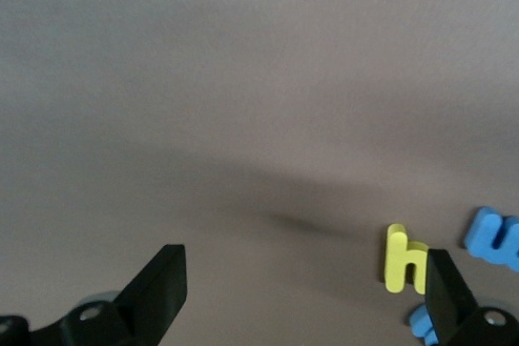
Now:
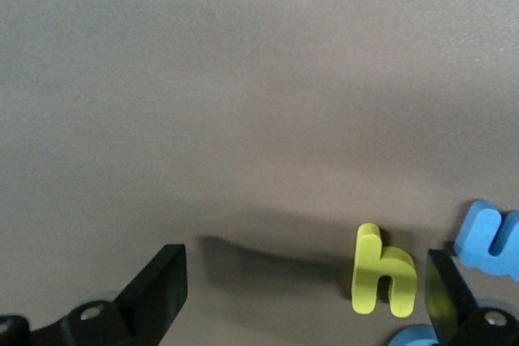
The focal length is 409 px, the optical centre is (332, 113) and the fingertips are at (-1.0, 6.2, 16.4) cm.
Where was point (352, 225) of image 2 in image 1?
[373, 214]
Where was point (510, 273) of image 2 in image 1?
[507, 263]
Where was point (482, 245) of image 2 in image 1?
[486, 241]
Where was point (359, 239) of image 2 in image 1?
[390, 235]
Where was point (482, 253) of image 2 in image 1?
[486, 247]
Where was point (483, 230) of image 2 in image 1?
[487, 230]
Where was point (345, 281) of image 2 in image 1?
[377, 263]
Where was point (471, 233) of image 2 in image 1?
[477, 232]
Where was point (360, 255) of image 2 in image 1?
[391, 246]
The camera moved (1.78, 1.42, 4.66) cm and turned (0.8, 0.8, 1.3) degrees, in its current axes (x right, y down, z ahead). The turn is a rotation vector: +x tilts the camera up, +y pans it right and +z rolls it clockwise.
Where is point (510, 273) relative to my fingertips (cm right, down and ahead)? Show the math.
In image 1: (507, 263)
Lens distortion: small
Without the rotation = (507, 263) rotated by (-0.8, -0.8, -1.3) degrees = (505, 265)
Disparity in y = 265 - 273 = -8 px, too small to triangulate
Estimated depth ≈ 14.7 cm
Right of the camera = (x - centre x) * depth / focal length = (510 - 332) * 14.7 / 409 = 6.4 cm
Down from the camera = (y - centre y) * depth / focal length = (273 - 113) * 14.7 / 409 = 5.8 cm
Offset = (right, down, depth) - fingertips = (6.4, 5.8, 14.7) - (-1.0, 6.2, 16.4) = (7.4, -0.4, -1.7) cm
Would closing now pinch that exact spot? no
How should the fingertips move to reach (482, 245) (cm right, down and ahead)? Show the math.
In image 1: (486, 241)
Lens distortion: small
Without the rotation = (486, 241) rotated by (-0.8, -0.8, -1.3) degrees = (483, 243)
Disparity in y = 243 - 245 = -2 px, too small to triangulate
Estimated depth ≈ 14.5 cm
Right of the camera = (x - centre x) * depth / focal length = (482 - 332) * 14.5 / 409 = 5.3 cm
Down from the camera = (y - centre y) * depth / focal length = (245 - 113) * 14.5 / 409 = 4.7 cm
Offset = (right, down, depth) - fingertips = (5.3, 4.7, 14.5) - (-1.0, 6.2, 16.4) = (6.3, -1.5, -1.9) cm
Would closing now pinch that exact spot? no
